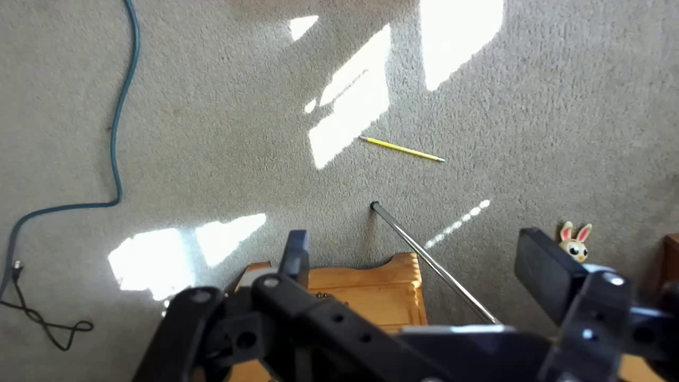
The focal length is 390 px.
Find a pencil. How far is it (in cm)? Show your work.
Position in the image: (400, 148)
Endpoints: (358, 137), (444, 161)
Span in the image = √((444 - 358)² + (161 - 137)²) = 89 px
Real span ≈ 17.2 cm
Depth = focal length · real span / span in the image = 390 · 17.2 / 89 = 75.4 cm
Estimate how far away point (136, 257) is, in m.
0.908
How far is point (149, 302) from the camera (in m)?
0.953
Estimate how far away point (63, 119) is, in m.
0.796
